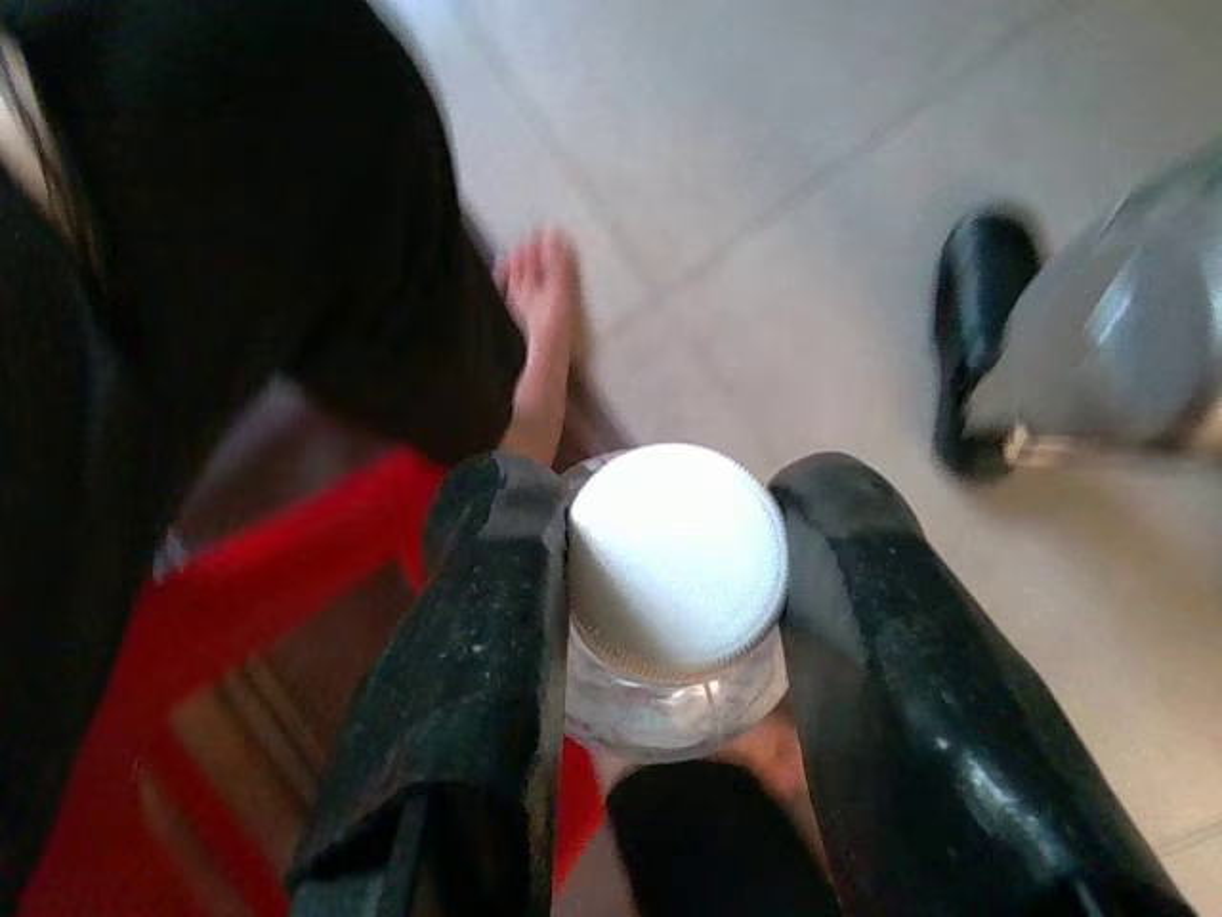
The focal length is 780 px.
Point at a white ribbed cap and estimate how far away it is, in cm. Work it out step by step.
Pixel: (678, 562)
Opposite edges: (676, 444), (676, 681)
Apparent span = 681 − 444 = 237 px
Real span ≈ 2.9 cm
Depth = focal length × real span / apparent span = 780 × 2.9 / 237 = 9.5 cm
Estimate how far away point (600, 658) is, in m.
0.090
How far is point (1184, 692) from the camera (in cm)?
58.8
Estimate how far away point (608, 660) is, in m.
0.087
